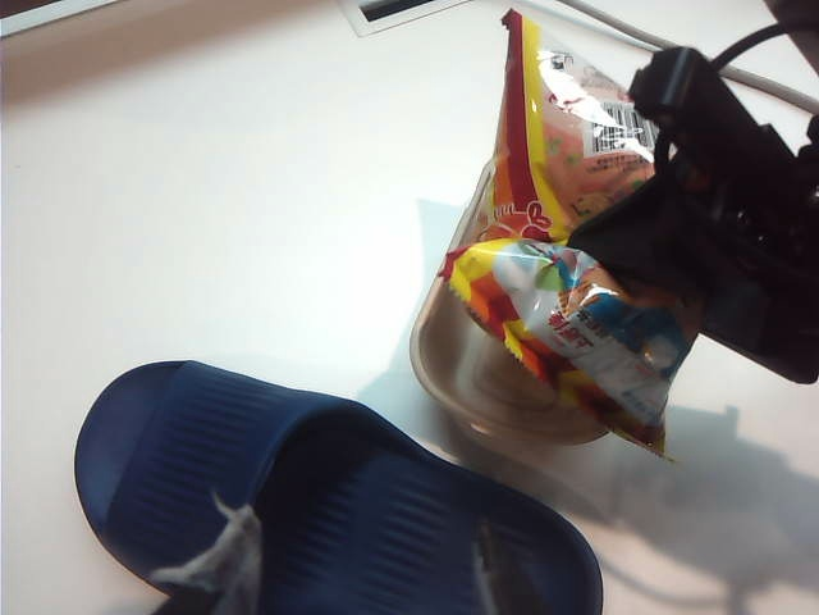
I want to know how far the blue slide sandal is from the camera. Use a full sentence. The z-distance from the camera to the blue slide sandal is 286 mm.
